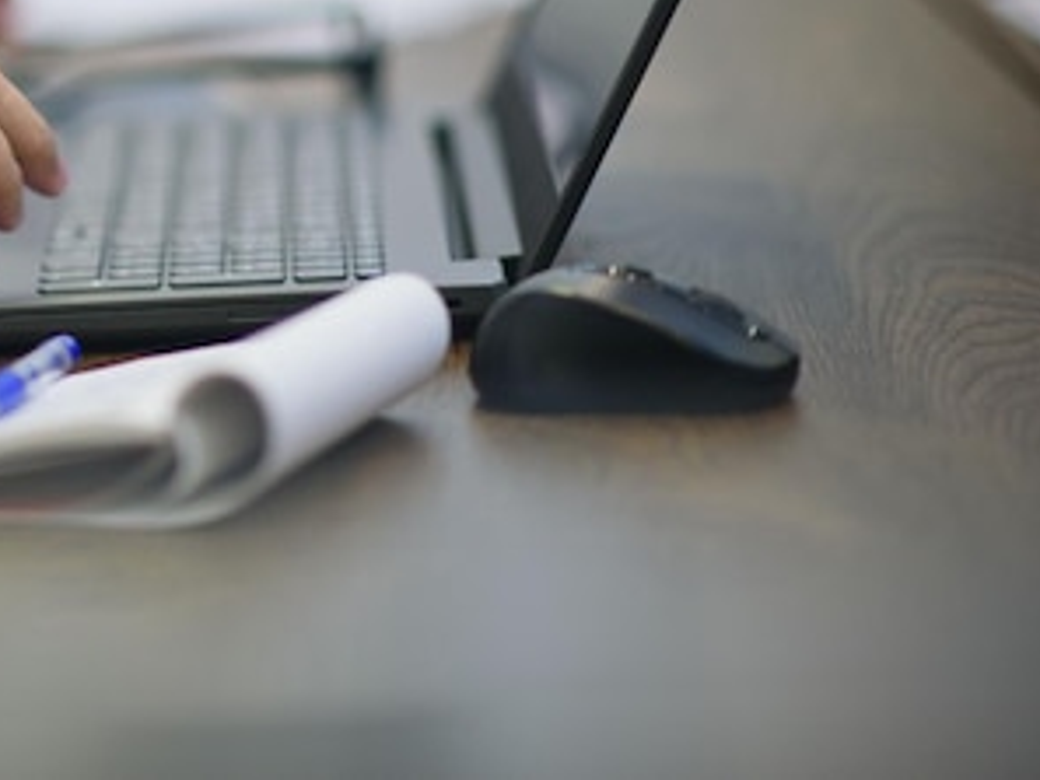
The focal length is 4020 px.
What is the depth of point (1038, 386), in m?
1.132
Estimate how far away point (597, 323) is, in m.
1.118
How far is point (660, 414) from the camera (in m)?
1.118
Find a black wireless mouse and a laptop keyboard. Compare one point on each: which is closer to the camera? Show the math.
Black wireless mouse: at (625, 348), depth ≈ 112.0 cm
Laptop keyboard: at (215, 204), depth ≈ 130.9 cm
Comparison: 112.0 < 130.9
Answer: black wireless mouse
